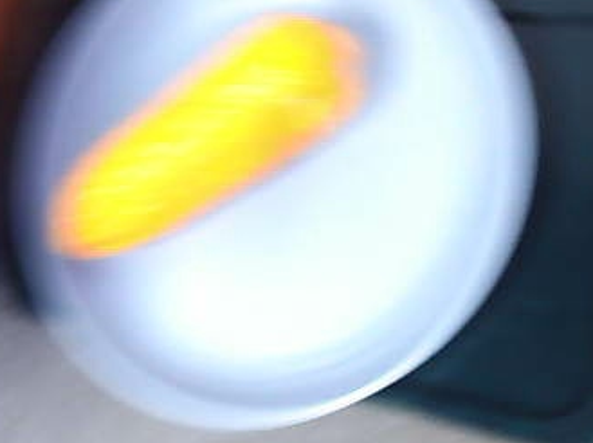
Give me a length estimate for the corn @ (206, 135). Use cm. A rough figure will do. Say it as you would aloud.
Fifteen centimetres
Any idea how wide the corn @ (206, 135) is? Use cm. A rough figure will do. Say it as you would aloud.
Five centimetres
